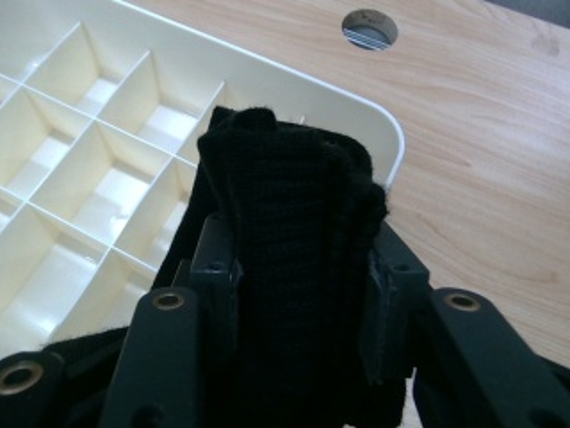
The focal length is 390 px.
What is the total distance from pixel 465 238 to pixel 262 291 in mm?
235

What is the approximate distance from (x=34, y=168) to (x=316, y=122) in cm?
20.1

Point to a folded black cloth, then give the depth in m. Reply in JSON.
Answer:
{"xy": [282, 205], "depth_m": 0.078}

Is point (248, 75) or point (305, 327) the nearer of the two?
point (305, 327)

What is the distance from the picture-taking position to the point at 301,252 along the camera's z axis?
0.079 m

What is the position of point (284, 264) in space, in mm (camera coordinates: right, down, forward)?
(0, 10, 78)

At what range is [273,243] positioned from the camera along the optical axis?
78 mm

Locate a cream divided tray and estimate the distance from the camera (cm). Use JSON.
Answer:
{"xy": [378, 125], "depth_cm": 22.1}

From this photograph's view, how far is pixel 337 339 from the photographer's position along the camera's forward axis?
0.275 feet

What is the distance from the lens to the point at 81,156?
0.231 metres

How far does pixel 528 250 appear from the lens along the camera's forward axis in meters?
0.277

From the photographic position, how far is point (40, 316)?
22.4 centimetres

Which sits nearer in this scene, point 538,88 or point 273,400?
point 273,400

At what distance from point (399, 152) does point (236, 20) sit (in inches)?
8.70

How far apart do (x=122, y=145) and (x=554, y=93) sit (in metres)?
0.347

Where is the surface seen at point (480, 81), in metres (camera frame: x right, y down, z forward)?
(0.163, -0.111, 0.336)

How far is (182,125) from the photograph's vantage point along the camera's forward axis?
28.5 centimetres

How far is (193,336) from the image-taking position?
0.060 metres

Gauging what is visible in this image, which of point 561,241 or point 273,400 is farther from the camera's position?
point 561,241
